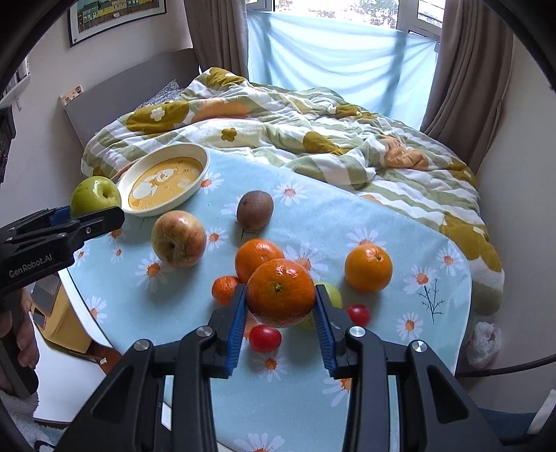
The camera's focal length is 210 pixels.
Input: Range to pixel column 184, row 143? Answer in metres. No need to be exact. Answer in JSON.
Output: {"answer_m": 0.39}
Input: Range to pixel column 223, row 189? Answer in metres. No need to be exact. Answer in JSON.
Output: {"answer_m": 0.35}
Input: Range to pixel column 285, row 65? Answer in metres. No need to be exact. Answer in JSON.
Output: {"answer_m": 1.18}
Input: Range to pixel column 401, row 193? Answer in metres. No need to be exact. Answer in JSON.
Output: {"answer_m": 0.61}
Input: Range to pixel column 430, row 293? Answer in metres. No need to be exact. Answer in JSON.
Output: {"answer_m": 0.24}
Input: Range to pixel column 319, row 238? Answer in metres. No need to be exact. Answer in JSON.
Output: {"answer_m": 0.29}
